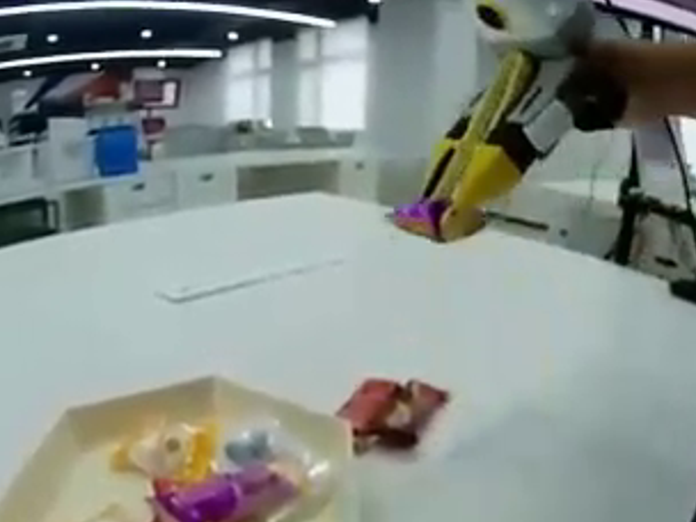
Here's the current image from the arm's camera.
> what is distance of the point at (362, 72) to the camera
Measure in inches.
Estimated at 220.6 in.
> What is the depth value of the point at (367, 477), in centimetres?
It's 29.3 cm away.
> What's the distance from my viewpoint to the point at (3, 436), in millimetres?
Looks like 293 mm.
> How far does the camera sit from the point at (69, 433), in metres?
0.274 m.
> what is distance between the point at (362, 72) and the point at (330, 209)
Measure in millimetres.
Roughly 4895 mm in a straight line.
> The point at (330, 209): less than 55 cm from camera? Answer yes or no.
no
